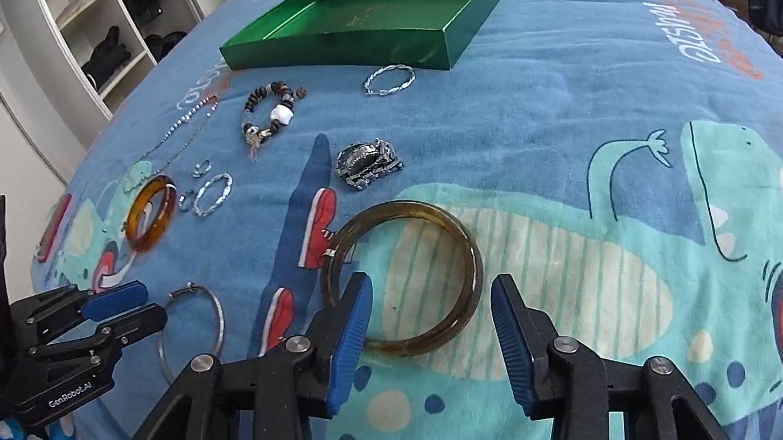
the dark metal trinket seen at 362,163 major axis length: 3.5 cm
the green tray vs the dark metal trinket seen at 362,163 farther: the green tray
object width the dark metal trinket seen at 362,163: 2.3 cm
